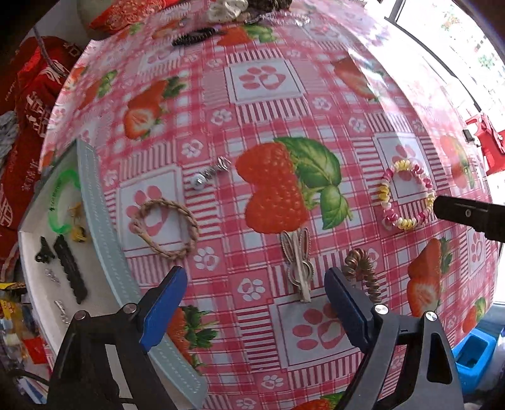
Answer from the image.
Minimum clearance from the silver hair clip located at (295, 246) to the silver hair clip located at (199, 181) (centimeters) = 6
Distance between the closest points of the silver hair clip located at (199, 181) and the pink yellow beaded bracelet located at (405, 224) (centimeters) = 13
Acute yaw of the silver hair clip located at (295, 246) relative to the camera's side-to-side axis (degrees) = 83
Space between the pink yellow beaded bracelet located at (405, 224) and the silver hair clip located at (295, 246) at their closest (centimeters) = 7
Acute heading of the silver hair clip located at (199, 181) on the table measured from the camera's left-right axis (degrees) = 39
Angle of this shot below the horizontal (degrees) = 78
